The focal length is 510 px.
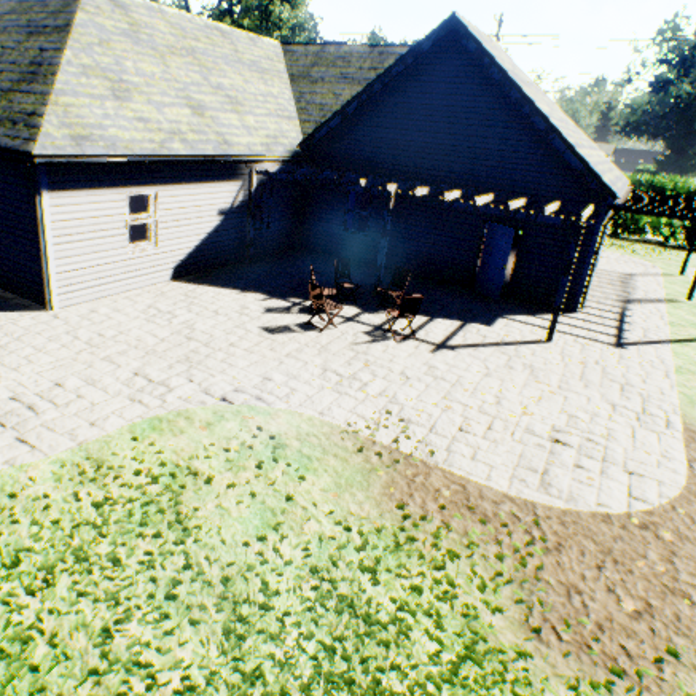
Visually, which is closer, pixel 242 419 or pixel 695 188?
pixel 242 419

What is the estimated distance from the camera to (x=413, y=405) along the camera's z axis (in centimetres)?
930

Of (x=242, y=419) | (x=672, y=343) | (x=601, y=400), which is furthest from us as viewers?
(x=672, y=343)

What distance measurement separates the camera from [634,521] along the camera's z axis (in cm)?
716

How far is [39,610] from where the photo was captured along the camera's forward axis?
4.75m

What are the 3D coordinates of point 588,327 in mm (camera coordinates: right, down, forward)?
(6614, -627, 14498)

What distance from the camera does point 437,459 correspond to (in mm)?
7878

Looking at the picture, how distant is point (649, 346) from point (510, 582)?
10074mm

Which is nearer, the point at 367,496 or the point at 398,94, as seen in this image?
the point at 367,496

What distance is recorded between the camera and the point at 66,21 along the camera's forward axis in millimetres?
13052

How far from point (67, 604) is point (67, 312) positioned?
8036mm

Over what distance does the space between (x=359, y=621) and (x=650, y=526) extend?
171 inches

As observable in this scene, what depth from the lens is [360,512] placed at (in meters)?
6.63

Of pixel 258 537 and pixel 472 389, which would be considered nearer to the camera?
pixel 258 537

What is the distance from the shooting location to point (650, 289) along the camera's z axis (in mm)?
19456

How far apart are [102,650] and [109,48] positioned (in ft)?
48.2

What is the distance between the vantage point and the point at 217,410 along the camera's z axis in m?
8.36

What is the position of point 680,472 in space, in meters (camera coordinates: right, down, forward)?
(5.16, 1.90, 8.39)

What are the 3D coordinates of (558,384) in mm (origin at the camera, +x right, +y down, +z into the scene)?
(4294, 713, 10817)

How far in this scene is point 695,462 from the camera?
28.6 feet

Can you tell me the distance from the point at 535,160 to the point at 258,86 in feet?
34.2

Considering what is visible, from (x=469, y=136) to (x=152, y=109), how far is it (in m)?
9.22

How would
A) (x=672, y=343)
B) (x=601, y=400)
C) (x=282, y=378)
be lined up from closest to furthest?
1. (x=282, y=378)
2. (x=601, y=400)
3. (x=672, y=343)
